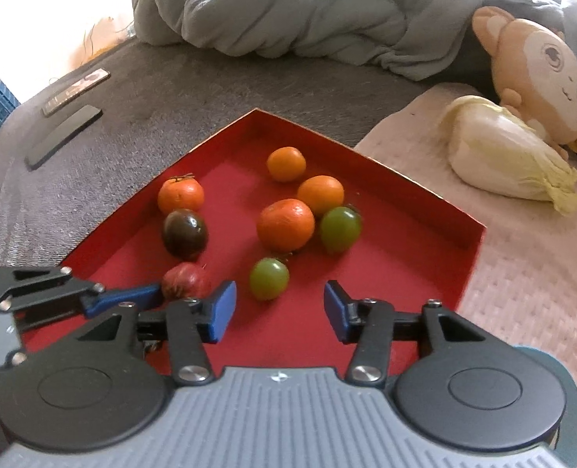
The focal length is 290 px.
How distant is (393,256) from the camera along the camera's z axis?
0.693 ft

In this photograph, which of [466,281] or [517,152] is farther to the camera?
[517,152]

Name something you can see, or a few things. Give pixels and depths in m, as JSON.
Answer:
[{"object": "red tray", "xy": [472, 240], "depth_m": 0.195}, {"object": "small green fruit", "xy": [269, 278], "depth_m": 0.184}, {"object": "wrinkled dark-red fruit", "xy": [186, 280], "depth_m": 0.170}]

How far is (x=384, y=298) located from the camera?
0.194 m

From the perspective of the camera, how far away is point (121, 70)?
1.501 ft

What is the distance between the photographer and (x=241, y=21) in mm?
310

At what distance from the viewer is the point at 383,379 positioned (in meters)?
0.058

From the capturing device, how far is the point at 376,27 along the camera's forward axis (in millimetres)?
338

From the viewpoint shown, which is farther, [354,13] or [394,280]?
[354,13]

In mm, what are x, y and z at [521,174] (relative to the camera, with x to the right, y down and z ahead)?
(220, -52, 205)

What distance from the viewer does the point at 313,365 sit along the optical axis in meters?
0.173

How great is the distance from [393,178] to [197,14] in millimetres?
327

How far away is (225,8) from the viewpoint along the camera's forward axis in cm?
28.9

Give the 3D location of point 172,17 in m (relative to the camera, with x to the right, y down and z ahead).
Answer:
(-0.196, -0.368, 0.367)

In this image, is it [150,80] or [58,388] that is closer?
[58,388]

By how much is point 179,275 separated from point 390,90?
1.135 ft

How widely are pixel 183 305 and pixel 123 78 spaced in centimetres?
53.8

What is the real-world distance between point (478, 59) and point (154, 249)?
47.3cm
